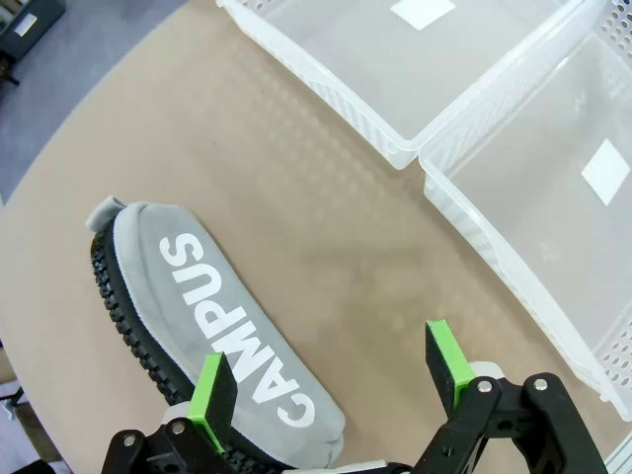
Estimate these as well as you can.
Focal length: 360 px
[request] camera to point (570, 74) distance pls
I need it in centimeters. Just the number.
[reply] 25.7
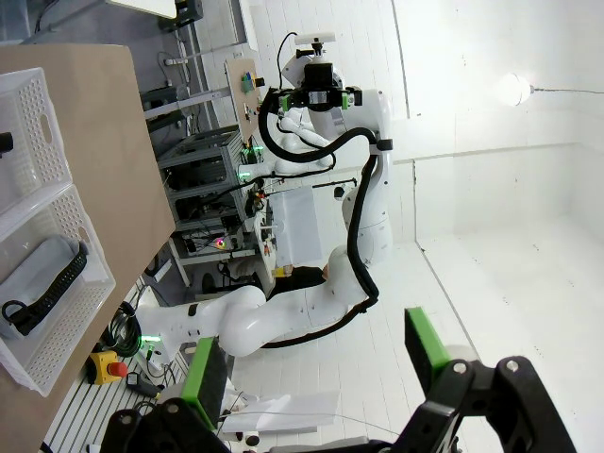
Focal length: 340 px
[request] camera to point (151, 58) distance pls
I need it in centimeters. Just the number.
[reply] 255.2
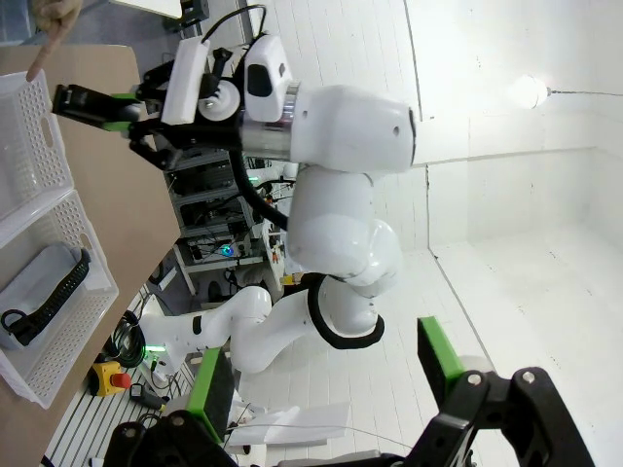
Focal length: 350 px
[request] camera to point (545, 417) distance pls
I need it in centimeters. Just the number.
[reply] 7.8
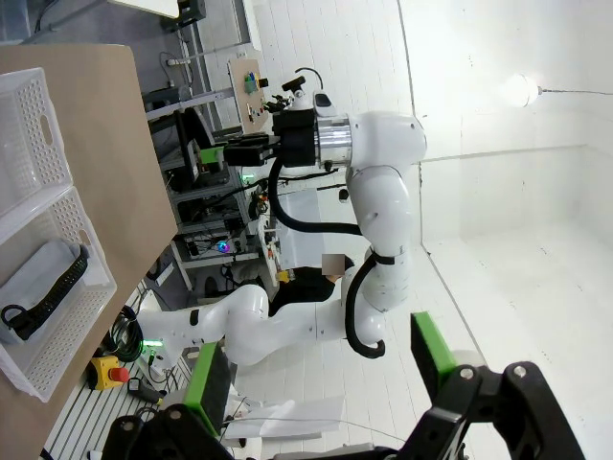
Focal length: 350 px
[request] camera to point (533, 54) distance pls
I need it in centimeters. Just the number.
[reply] 289.1
